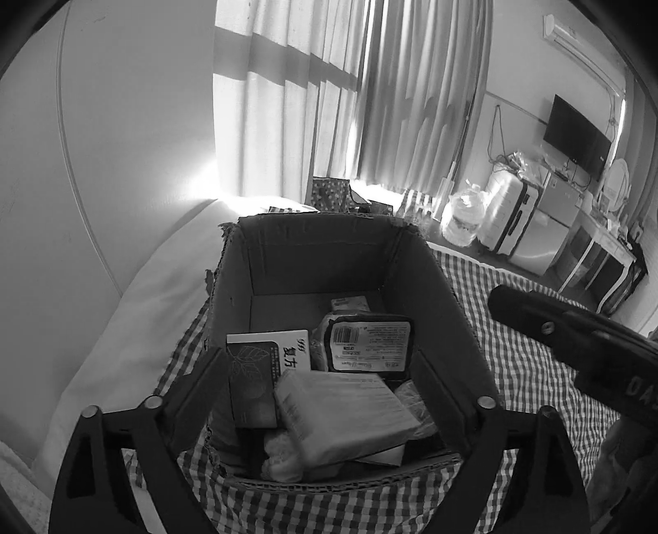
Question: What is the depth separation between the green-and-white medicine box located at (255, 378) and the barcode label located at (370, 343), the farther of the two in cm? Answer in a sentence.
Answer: Compared with the green-and-white medicine box located at (255, 378), the barcode label located at (370, 343) is farther from the lens by 8.7 cm.

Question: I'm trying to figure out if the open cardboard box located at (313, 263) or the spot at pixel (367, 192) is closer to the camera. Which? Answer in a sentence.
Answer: Of the open cardboard box located at (313, 263) and the spot at pixel (367, 192), nearest the camera position is the open cardboard box located at (313, 263).

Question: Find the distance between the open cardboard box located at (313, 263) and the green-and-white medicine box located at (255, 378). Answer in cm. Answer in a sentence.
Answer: In the real scene, the open cardboard box located at (313, 263) and the green-and-white medicine box located at (255, 378) are separated by 17.6 cm, point to point.

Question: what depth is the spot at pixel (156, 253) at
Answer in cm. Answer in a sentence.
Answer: The spot at pixel (156, 253) lies at roughly 40.5 cm from the camera.

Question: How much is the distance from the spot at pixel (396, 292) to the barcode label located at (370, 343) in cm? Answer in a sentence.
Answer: As the crow flies, the spot at pixel (396, 292) to the barcode label located at (370, 343) is 8.7 cm.

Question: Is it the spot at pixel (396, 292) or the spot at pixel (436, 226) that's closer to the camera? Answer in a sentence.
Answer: From the camera's viewpoint, the closer of the spot at pixel (396, 292) and the spot at pixel (436, 226) is the spot at pixel (396, 292).

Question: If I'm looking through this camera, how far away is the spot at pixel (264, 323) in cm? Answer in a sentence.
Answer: Looking through the camera, the spot at pixel (264, 323) is about 33.8 cm away.

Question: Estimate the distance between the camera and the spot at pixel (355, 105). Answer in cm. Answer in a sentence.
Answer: The camera's distance to the spot at pixel (355, 105) comes out to 150.6 cm.

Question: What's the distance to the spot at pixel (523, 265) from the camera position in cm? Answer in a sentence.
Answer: The camera's distance to the spot at pixel (523, 265) comes out to 147.1 cm.

